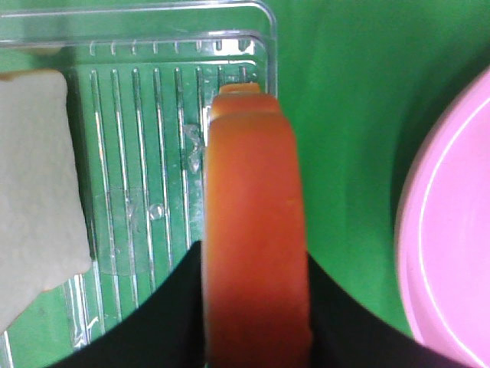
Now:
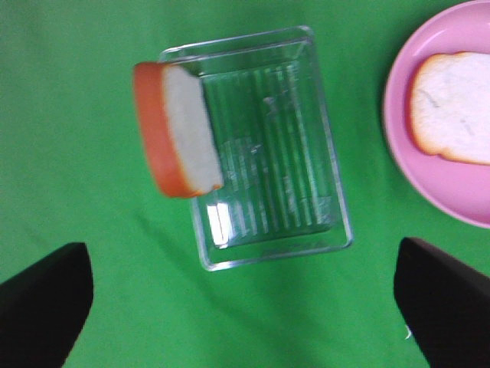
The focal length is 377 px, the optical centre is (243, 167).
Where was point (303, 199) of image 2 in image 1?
hidden
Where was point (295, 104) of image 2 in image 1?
hidden
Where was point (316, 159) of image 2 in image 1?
hidden
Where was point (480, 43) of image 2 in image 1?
out of view
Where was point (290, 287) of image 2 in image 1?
out of view
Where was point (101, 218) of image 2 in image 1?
out of view
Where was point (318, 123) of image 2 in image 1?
hidden
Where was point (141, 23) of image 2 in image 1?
out of view
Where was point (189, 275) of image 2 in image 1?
out of view
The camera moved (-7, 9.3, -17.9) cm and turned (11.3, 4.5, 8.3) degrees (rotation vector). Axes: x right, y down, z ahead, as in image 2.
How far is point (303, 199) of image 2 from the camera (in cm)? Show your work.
Same point in image 1: hidden, so can't triangulate
Estimated depth ≈ 37.8 cm
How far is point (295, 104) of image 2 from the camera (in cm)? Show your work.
Same point in image 1: hidden, so can't triangulate
Estimated depth ≈ 37.7 cm
